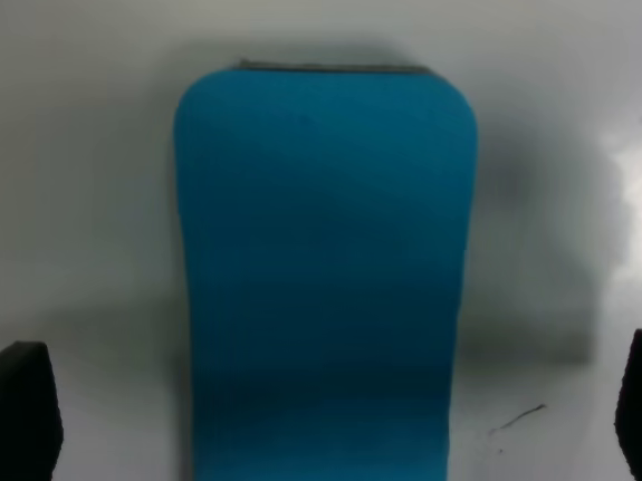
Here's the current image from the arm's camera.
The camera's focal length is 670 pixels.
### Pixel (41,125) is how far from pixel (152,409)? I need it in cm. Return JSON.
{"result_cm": 6.9}

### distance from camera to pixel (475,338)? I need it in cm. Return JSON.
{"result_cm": 15.4}

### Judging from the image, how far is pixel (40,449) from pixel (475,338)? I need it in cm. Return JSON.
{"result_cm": 9.2}

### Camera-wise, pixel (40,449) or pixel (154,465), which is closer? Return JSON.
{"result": "pixel (40,449)"}

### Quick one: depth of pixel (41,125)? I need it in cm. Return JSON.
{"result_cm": 14.6}

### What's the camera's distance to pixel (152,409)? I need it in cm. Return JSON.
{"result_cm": 16.0}

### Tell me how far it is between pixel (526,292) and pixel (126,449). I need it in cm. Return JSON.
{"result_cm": 10.1}

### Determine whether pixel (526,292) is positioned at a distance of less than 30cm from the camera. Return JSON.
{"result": true}

